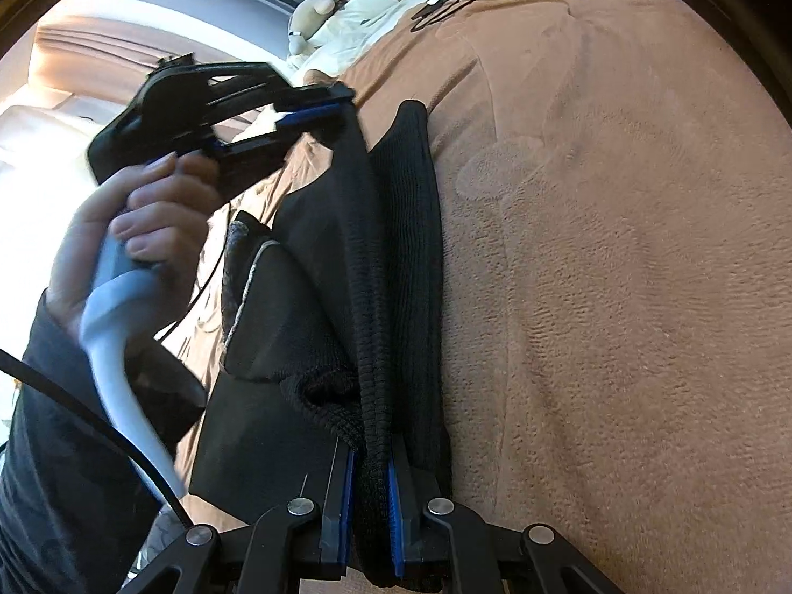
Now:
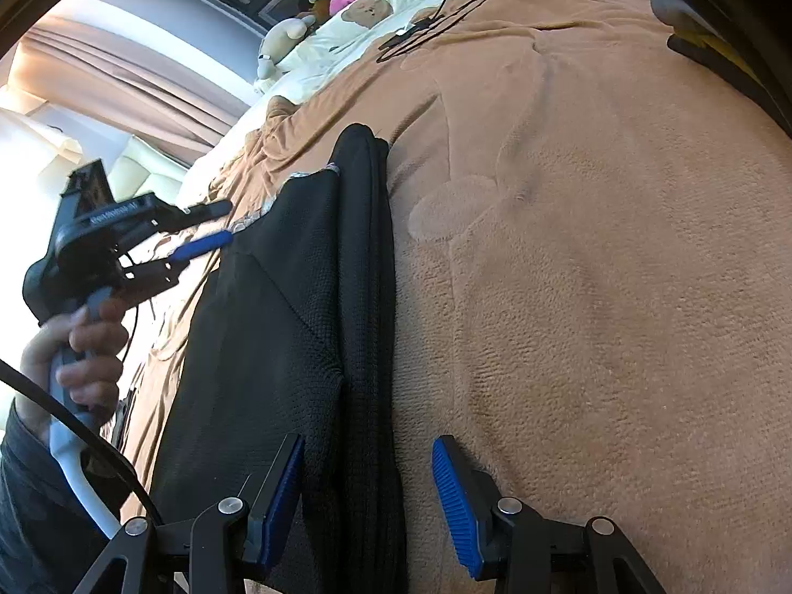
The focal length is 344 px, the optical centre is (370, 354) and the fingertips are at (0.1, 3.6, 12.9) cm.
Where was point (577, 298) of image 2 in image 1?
[632, 257]
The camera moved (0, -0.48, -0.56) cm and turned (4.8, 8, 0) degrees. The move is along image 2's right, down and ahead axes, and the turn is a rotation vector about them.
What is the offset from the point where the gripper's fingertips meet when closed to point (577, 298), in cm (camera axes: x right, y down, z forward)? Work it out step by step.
In image 1: (632, 257)
Lens distortion: too large to triangulate
Depth by eye ≈ 11.5 cm
Right of the camera ≈ 8.1 cm
Down from the camera ≈ -2.2 cm
From the fingertips = (right, down, depth) - fingertips = (8.1, -2.2, 11.5) - (0.1, 3.6, 12.9) = (8.0, -5.8, -1.4) cm
Between the fingers? no
